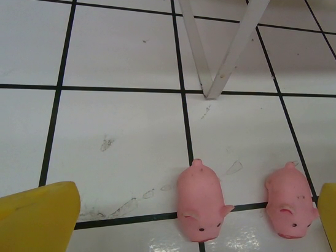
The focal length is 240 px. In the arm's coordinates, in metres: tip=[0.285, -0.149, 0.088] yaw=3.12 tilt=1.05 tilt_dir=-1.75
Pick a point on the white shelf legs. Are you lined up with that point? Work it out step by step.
White shelf legs: at (236, 37)
Where the gripper would land, going straight down: (164, 221)
Gap right in the image ≈ 0.027 m
Gap up in the image ≈ 0.100 m
Image right, in the arm's axes = (cos(yaw), sin(yaw)) = (cos(3.12), sin(3.12)) = (-1.000, 0.022)
Image up, in the arm's axes = (-sin(yaw), cos(yaw)) = (-0.022, -1.000)
Move = gap right * image right + gap up * image up = 0.027 * (-1.000, 0.022) + 0.100 * (-0.022, -1.000) = (-0.029, -0.099) m
New position = tip + move = (0.285, -0.149) + (-0.029, -0.099) = (0.256, -0.248) m
Length of the move = sqrt((-0.029)^2 + (-0.099)^2) = 0.103 m
Lined up (within 0.02 m)? 0.103 >= 0.02, so no
